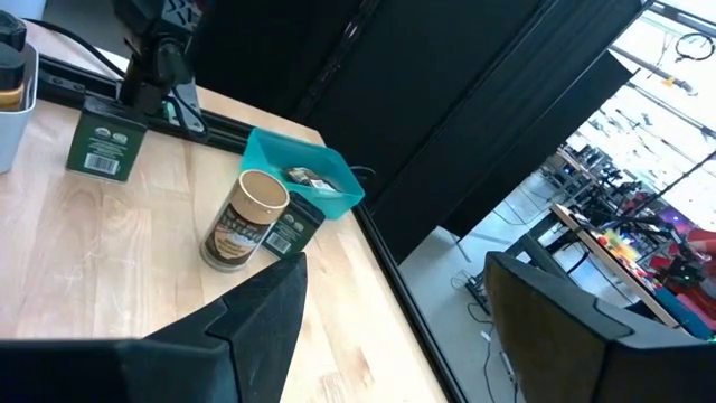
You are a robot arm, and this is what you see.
How should I move — left/right, up/down — so the gripper aims at the black lid at pixel (11, 57)?
It needs 29.8 centimeters to the left and 6.4 centimeters up.
What's the z-distance of the black lid at pixel (11, 57) from the camera?
29.5 centimeters.
